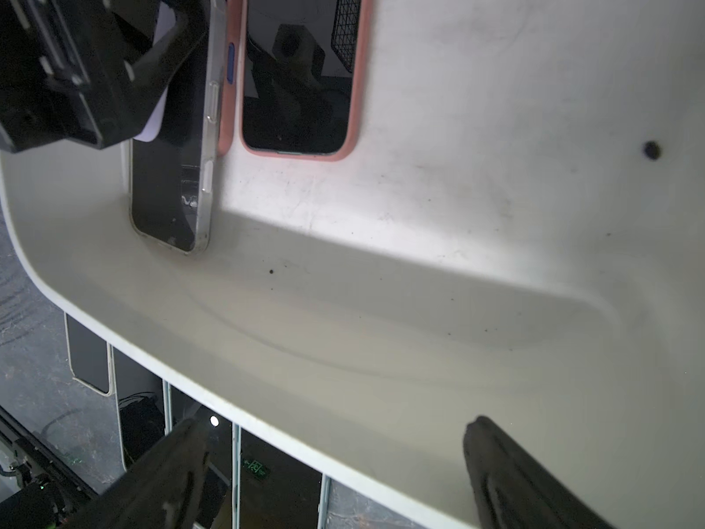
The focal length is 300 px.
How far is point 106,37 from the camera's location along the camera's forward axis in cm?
10.7

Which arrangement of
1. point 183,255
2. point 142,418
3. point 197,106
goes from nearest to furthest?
point 197,106
point 183,255
point 142,418

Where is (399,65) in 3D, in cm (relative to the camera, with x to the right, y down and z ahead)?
(2.3, -9.3, 14.9)

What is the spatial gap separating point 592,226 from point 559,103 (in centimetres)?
5.1

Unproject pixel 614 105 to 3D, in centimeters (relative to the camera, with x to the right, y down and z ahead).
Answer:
(10.4, -5.9, 12.3)

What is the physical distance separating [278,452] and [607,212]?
0.24 meters

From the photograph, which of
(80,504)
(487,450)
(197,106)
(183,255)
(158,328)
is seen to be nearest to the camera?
(487,450)

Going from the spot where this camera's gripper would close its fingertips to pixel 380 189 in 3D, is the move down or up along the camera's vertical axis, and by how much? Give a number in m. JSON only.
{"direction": "up", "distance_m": 0.088}

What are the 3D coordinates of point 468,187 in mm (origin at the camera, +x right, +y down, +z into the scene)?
(56, -35, 147)

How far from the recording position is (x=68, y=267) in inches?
6.79

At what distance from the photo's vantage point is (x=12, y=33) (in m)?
0.09

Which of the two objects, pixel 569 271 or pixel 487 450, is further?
pixel 569 271

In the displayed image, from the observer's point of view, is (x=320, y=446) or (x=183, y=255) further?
(x=183, y=255)

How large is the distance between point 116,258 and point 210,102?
116 mm

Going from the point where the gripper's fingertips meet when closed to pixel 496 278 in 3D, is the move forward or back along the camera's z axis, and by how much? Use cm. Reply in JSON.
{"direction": "forward", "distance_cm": 5.4}

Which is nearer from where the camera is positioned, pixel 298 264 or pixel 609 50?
pixel 609 50

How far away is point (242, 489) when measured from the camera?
23.5 centimetres

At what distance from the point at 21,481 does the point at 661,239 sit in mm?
684

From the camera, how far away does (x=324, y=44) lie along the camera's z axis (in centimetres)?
15.4

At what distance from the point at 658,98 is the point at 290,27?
0.17m

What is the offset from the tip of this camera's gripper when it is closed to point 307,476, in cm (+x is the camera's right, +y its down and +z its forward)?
(-2.8, 9.2, 11.6)

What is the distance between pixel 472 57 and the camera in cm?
13.8

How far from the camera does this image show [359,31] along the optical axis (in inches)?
5.85

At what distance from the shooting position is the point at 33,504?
34.0 centimetres

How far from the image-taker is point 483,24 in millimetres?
135

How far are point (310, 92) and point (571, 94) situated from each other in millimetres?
120

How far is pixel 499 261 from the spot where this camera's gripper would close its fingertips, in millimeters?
105
